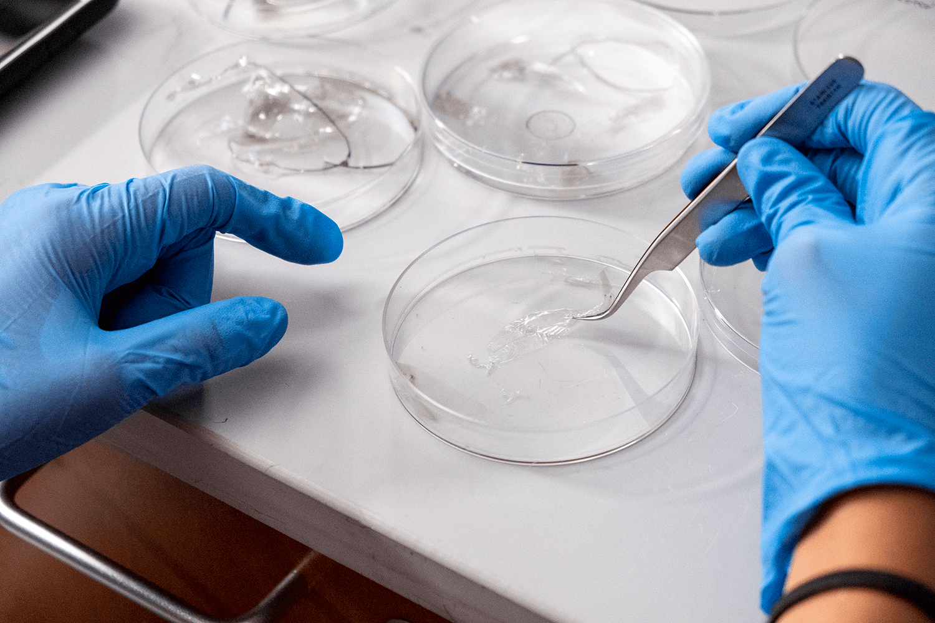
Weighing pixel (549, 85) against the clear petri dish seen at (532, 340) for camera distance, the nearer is the clear petri dish seen at (532, 340).
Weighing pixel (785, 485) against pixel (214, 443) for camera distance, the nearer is pixel (785, 485).
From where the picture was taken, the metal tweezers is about 25.3 cm away.
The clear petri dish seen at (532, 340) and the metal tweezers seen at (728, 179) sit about 7.3 cm from each other.
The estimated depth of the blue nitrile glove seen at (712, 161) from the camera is 27.3 cm.
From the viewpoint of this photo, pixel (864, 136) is 24.0 cm away.
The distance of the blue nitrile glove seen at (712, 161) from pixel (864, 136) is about 4.5 cm.
